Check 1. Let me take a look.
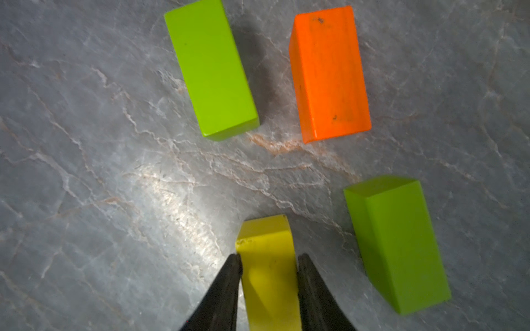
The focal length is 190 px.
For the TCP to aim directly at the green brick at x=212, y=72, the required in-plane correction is 2.7 cm left and 8.4 cm up.
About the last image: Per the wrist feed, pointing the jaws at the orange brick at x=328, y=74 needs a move up.
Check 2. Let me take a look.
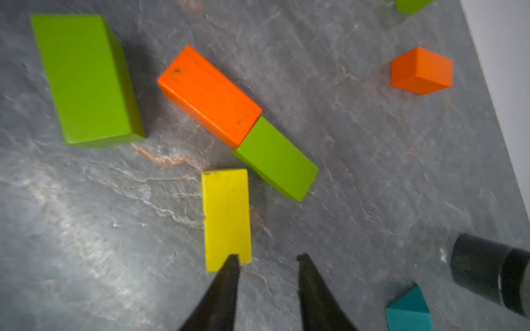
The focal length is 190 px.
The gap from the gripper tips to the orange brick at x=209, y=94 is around 10.0 cm.
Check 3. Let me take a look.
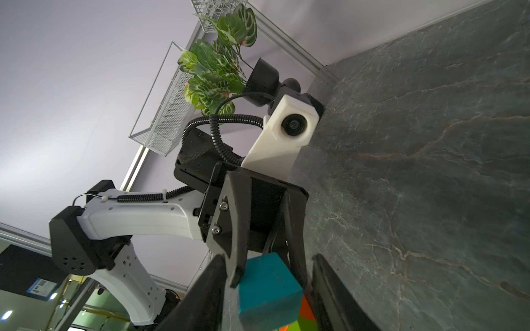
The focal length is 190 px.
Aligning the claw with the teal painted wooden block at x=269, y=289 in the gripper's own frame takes 0.1 cm right and 0.8 cm down.
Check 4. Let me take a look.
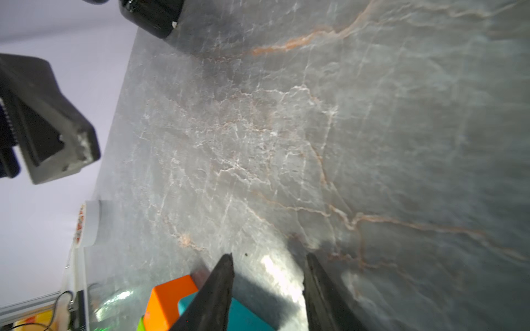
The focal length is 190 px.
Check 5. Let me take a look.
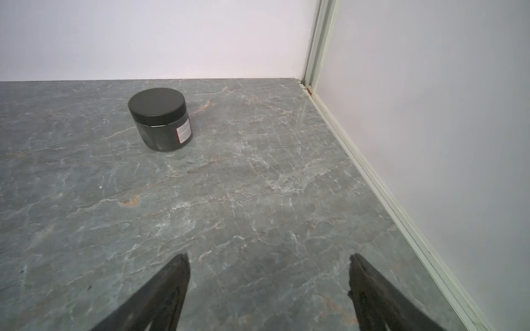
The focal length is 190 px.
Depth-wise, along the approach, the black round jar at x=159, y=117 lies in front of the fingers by 16.9 cm.
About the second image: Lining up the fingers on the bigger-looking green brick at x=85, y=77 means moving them 9.4 cm left and 8.1 cm up.
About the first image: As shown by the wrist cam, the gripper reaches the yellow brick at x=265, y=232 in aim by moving up.
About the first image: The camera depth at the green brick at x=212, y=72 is 9.2 cm.
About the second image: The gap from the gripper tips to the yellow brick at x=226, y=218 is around 3.9 cm.
